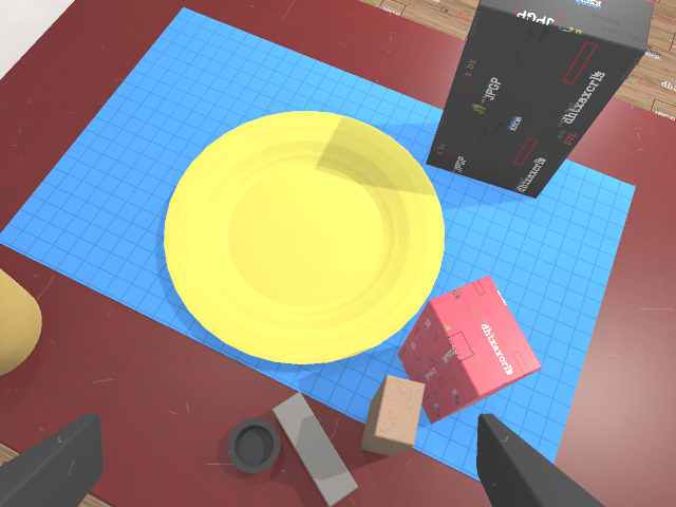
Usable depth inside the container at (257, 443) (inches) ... 0.6
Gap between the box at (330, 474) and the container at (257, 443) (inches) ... 0.2
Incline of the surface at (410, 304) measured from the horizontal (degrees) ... 15
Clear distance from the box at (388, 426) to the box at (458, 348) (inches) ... 0.7
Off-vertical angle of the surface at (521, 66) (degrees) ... 0
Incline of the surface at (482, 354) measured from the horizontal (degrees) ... 0
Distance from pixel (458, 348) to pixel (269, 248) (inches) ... 8.5
